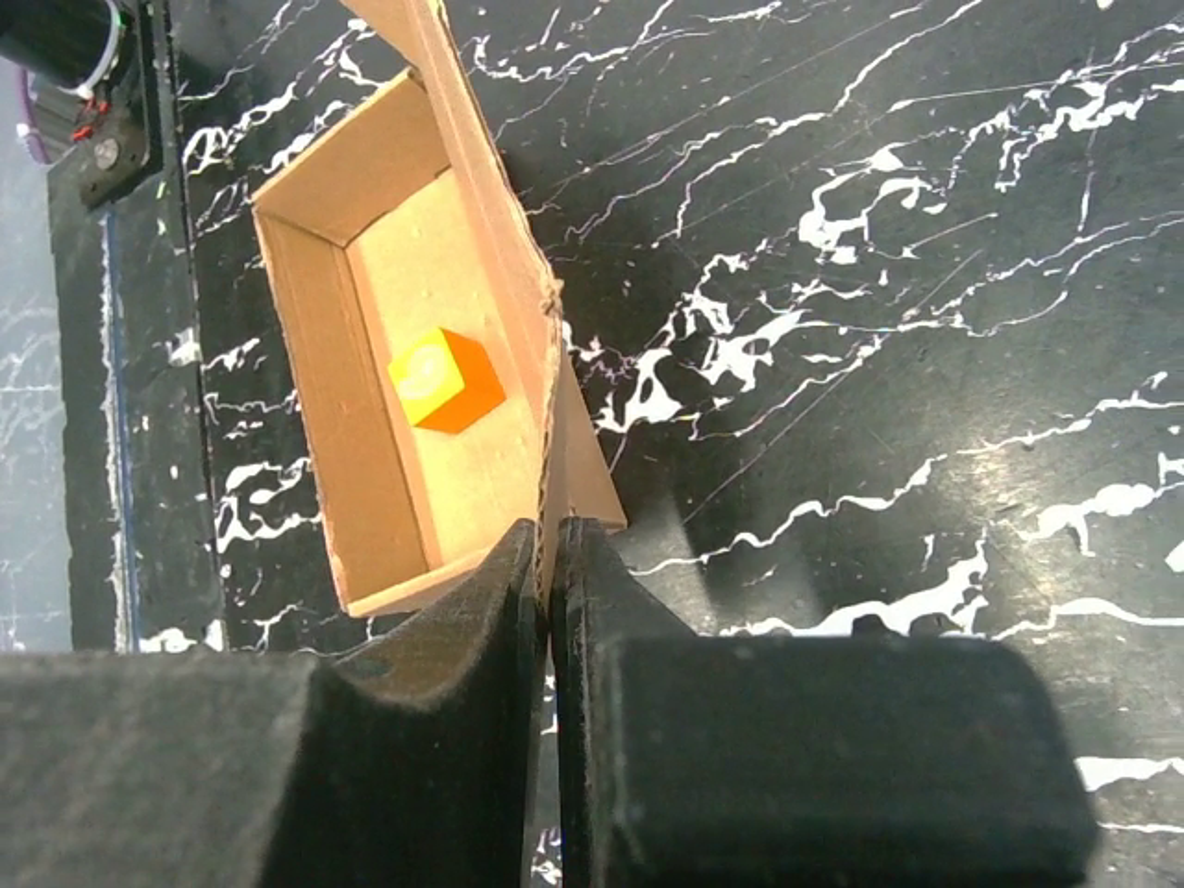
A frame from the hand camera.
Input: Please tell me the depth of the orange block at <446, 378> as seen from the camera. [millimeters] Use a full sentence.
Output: From the lens, the orange block at <446, 378> is about 272 millimeters away.
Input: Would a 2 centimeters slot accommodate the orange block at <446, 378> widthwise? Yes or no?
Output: no
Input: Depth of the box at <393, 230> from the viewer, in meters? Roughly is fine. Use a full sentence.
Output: Seen from the camera, the box at <393, 230> lies at a depth of 0.33 meters.
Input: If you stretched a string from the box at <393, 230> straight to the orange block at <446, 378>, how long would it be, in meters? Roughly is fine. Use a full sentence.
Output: The orange block at <446, 378> lies at a distance from the box at <393, 230> of about 0.10 meters.
